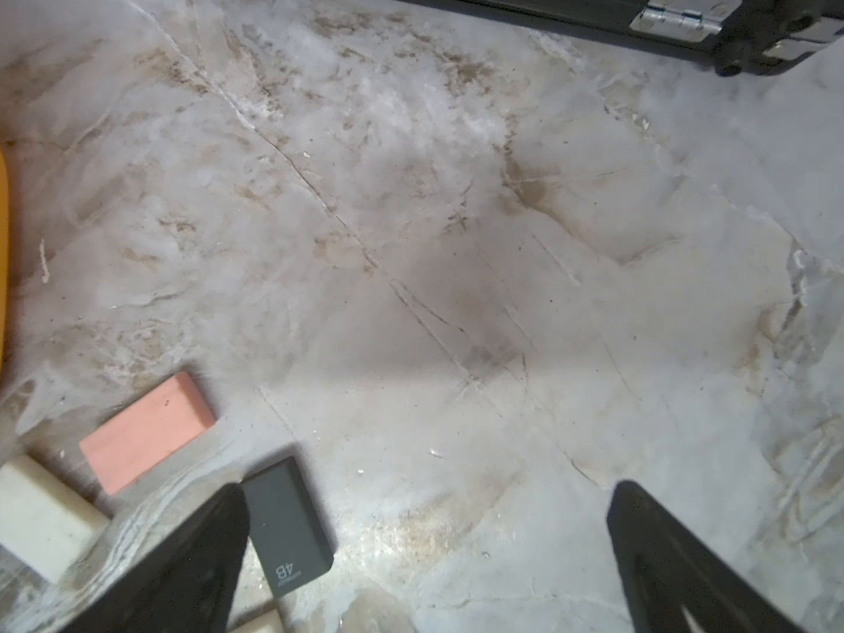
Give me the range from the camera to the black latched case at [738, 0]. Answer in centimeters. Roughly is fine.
That's 15 centimeters.
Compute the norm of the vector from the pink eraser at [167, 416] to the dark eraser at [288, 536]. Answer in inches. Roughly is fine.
My estimate is 3 inches.
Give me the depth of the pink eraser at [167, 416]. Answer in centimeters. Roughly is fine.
I'd estimate 16 centimeters.
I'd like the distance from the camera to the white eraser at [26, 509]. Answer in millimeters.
It's 155 millimeters away.
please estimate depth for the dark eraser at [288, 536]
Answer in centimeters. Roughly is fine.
I'd estimate 16 centimeters.
